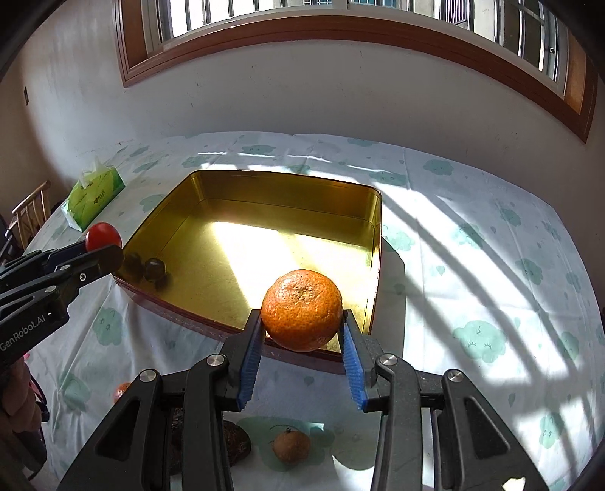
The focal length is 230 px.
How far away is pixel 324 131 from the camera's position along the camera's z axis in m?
0.54

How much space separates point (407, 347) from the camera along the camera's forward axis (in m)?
0.17

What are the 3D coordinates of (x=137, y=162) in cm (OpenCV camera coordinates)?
(-41.1, -23.5, 44.1)

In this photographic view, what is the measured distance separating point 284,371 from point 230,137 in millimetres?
476

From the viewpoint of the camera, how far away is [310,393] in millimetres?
152

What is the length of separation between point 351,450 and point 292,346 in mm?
106

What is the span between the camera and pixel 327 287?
10.9 cm

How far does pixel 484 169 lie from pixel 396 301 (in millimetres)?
547

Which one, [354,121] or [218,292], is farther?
[354,121]

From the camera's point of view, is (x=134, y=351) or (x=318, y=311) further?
(x=134, y=351)

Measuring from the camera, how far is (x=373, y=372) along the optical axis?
71 millimetres

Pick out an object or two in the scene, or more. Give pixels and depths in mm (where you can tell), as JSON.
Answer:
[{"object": "orange", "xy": [301, 302], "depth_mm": 102}, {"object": "small brown fruit", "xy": [291, 446], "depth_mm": 110}, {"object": "red fruit", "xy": [103, 235], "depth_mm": 116}, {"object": "small dark fruit", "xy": [155, 270], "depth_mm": 209}, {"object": "wooden chair", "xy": [32, 212]}]

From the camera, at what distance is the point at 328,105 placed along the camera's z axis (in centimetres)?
48.1

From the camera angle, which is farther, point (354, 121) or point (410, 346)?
point (354, 121)

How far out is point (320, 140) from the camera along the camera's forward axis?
411mm

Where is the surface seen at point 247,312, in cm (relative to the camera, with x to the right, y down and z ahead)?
(-4.7, 4.9, 19.6)

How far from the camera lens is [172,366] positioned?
162mm

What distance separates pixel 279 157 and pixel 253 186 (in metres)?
0.14
